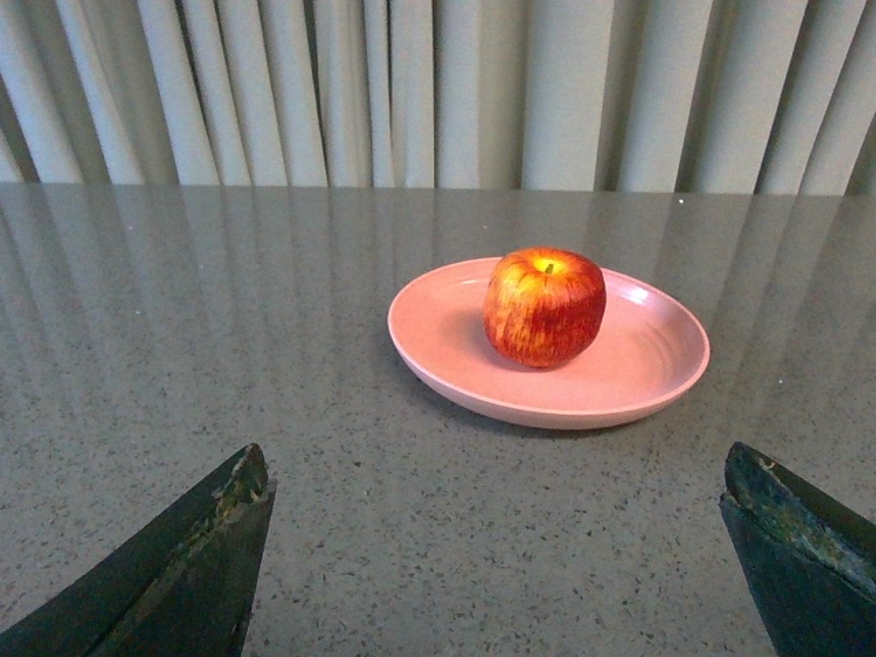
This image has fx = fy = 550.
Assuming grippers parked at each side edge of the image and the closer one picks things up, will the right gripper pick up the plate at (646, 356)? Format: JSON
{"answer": "yes"}
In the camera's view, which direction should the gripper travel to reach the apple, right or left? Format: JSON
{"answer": "right"}
